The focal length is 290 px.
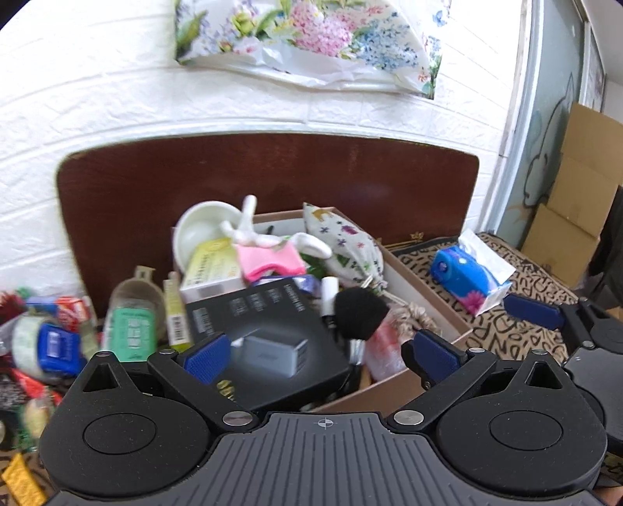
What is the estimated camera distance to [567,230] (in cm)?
97.7

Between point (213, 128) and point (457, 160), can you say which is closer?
point (213, 128)

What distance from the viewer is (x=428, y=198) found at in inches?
23.85

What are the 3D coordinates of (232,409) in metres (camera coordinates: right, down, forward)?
(-0.023, 0.036, 0.064)

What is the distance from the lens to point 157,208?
0.339 metres

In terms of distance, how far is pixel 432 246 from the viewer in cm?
64.7

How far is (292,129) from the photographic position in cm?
40.7

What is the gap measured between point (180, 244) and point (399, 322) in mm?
260

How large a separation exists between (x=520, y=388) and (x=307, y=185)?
419 mm

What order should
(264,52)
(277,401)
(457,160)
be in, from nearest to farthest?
(277,401)
(264,52)
(457,160)

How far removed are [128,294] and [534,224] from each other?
151.8 cm

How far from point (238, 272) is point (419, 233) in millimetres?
488

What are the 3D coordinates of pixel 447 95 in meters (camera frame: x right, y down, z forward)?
(0.276, -0.375, 0.526)

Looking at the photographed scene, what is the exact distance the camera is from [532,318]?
0.185 metres

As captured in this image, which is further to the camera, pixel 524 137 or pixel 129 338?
pixel 524 137

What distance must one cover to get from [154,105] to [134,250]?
0.199m

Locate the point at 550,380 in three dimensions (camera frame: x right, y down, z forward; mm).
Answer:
(75, 38, 69)

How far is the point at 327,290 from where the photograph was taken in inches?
10.99

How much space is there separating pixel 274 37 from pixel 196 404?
402mm

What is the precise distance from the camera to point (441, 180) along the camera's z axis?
1.960 ft

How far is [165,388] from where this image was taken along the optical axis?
0.247 ft

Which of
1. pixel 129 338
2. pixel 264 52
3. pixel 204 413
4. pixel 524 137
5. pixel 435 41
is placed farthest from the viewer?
pixel 524 137

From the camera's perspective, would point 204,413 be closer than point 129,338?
Yes
